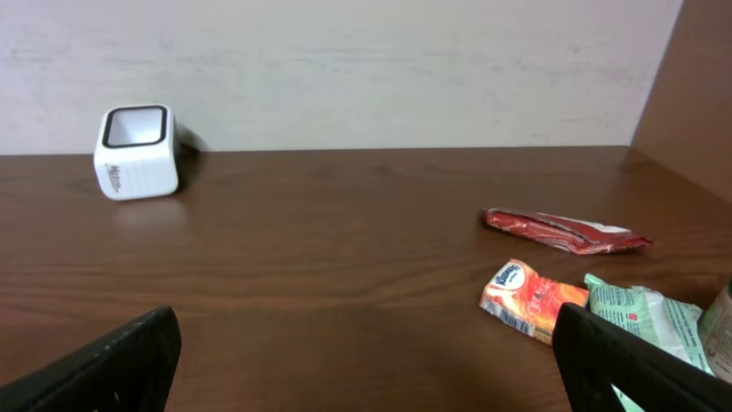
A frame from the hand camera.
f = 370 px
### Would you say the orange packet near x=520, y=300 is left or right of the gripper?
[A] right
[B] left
[A]

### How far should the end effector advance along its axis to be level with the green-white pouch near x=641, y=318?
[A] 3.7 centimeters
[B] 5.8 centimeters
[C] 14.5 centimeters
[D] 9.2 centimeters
[C]

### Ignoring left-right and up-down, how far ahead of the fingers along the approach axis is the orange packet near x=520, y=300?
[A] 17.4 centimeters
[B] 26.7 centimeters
[A]

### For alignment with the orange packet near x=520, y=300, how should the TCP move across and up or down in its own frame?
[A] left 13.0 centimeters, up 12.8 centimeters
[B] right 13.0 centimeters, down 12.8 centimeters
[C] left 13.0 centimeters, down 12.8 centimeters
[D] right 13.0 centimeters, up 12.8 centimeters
[B]

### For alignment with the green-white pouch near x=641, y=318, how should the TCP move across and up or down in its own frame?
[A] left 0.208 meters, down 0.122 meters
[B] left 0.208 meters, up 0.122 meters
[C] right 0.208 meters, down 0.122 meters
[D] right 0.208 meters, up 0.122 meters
[C]

